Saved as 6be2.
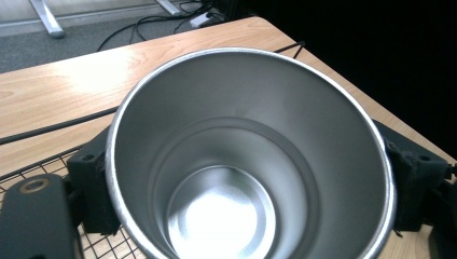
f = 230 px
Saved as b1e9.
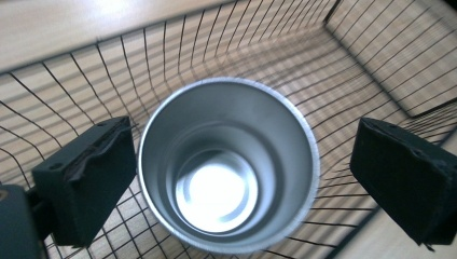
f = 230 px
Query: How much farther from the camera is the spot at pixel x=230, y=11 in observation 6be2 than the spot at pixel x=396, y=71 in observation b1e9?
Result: 1268 mm
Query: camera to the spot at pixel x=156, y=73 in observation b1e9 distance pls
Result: 209 mm
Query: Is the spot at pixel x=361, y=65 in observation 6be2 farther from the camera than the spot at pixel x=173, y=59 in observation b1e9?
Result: yes
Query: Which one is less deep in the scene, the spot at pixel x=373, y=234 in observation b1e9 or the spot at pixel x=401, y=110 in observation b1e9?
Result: the spot at pixel x=373, y=234 in observation b1e9
